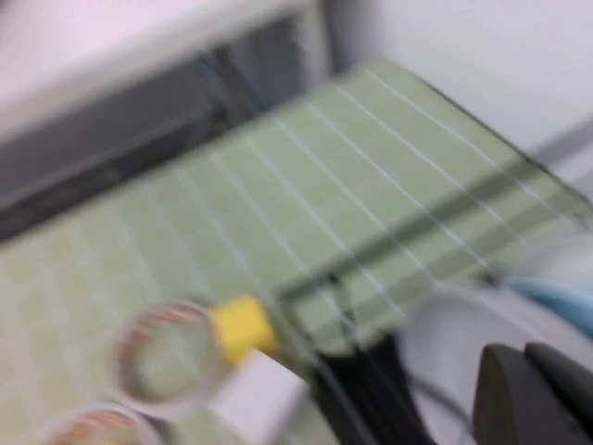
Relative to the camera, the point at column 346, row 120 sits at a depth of 60.8 cm.
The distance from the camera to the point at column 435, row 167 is 54.2 cm.
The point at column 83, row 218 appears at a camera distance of 57.7 cm.
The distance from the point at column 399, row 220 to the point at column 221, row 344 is 19.8 cm.
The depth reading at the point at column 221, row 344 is 41.3 cm.
